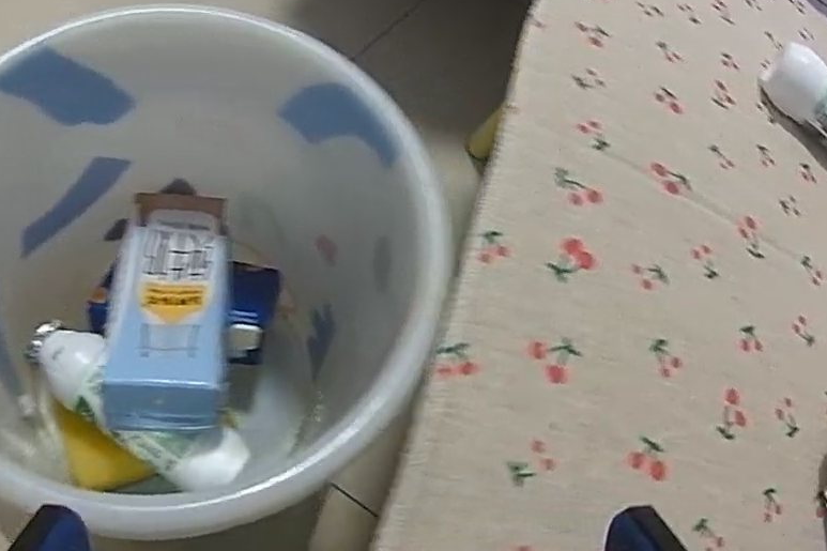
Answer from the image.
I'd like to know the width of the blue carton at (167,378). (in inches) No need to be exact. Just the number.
2

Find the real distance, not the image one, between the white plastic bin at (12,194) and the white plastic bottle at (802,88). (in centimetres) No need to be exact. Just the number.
36

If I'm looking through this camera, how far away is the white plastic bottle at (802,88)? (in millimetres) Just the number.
239

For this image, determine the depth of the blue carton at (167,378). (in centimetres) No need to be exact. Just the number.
25

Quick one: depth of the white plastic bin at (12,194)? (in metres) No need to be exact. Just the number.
0.24

